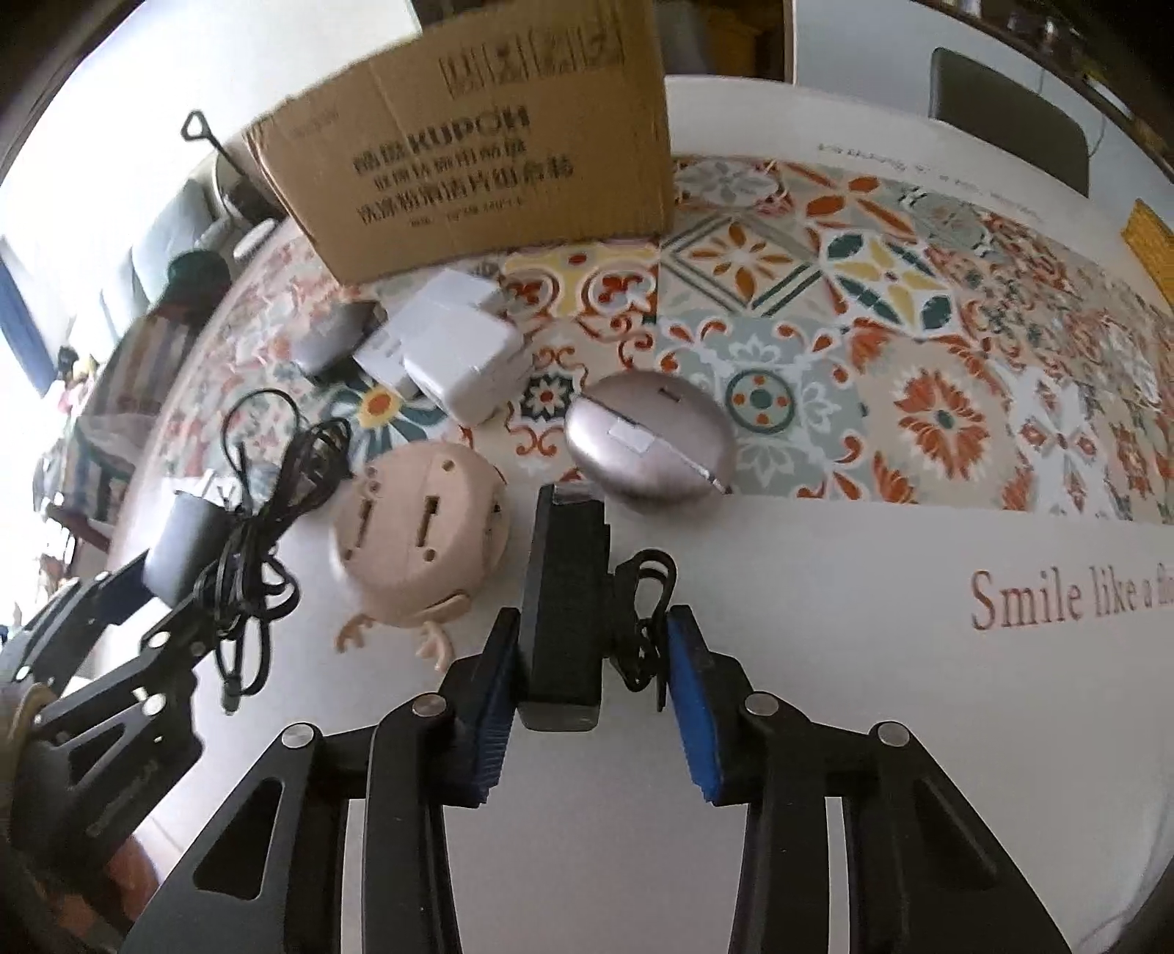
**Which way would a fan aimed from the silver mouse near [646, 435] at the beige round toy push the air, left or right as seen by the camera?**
Left

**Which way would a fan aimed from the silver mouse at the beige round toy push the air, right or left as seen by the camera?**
Left

